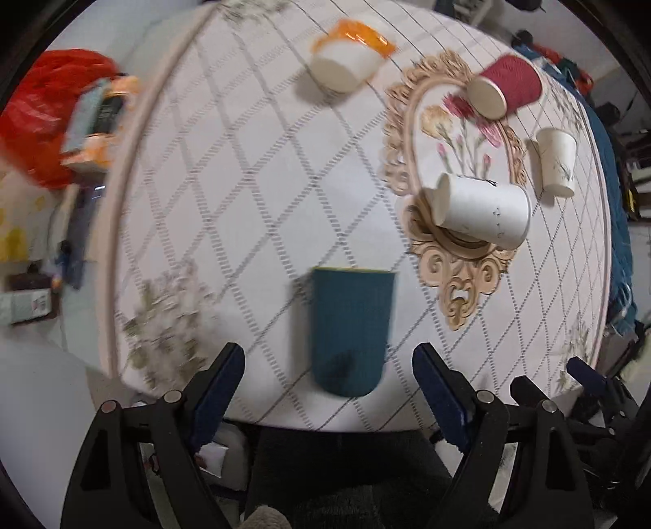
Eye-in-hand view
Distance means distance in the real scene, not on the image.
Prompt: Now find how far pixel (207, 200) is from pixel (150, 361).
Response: Somewhere around 225 millimeters.

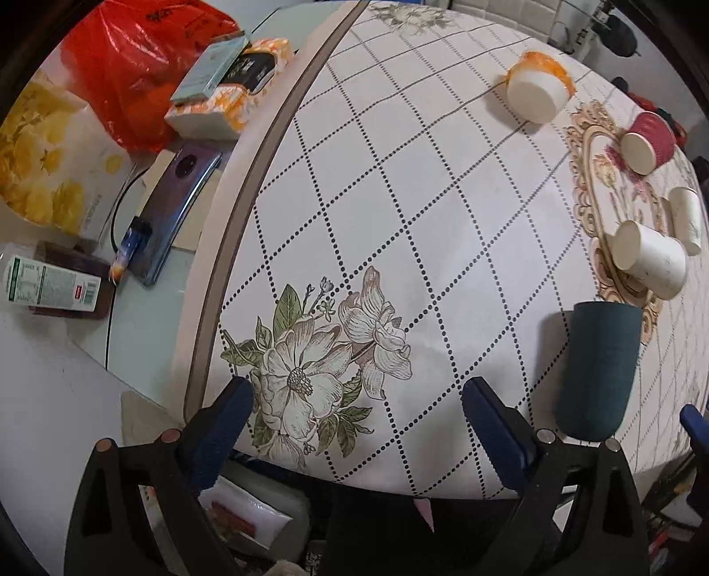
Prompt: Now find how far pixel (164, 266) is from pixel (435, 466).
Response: Somewhere around 305 millimeters.

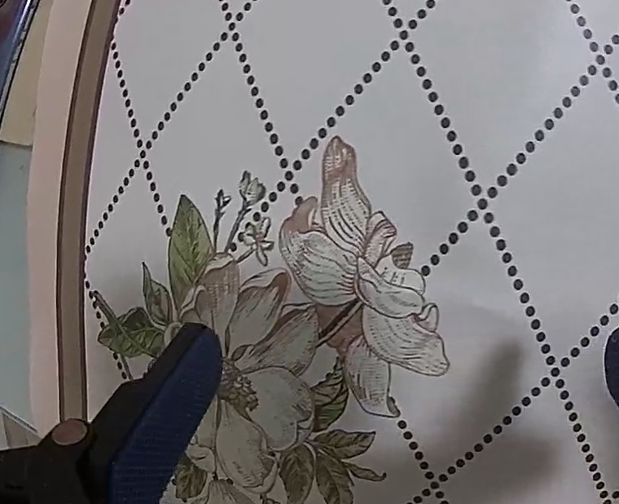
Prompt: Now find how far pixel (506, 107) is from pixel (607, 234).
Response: Somewhere around 53 millimeters.

